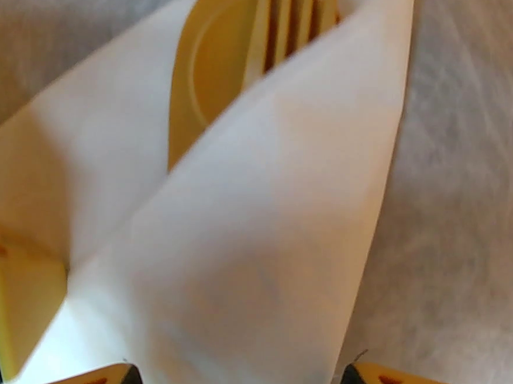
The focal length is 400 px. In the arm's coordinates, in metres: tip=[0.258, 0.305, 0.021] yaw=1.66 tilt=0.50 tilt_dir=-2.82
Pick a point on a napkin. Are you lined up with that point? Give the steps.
Napkin: at (216, 274)
Spot straight below the gripper: (244, 363)
Gap right in the image ≈ -0.006 m
Gap up in the image ≈ 0.025 m
Image right, in the arm's axes = (cos(yaw), sin(yaw)) = (cos(1.66), sin(1.66)) = (-0.089, 0.996)
Image up, in the arm's axes = (-sin(yaw), cos(yaw)) = (-0.996, -0.089)
Move = gap right × image right + gap up × image up = -0.006 × (-0.089, 0.996) + 0.025 × (-0.996, -0.089) = (-0.024, -0.008) m
Target = tip + move = (0.258, 0.305) + (-0.024, -0.008) = (0.234, 0.297) m
Length of the move = √((-0.024)² + (-0.008)²) = 0.025 m
Lined up (within 0.02 m)? 0.025 ≥ 0.02, so no
